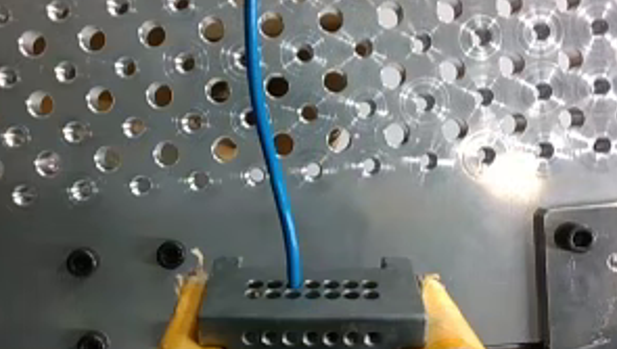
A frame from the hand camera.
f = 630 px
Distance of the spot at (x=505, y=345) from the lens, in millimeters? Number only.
226
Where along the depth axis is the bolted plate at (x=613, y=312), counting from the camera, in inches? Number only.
8.7
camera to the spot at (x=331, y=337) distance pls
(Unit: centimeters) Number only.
11.0
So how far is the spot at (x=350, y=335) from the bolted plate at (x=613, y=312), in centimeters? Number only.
15.0
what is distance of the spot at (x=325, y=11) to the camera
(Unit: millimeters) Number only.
217
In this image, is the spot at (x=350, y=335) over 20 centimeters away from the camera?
Nope.
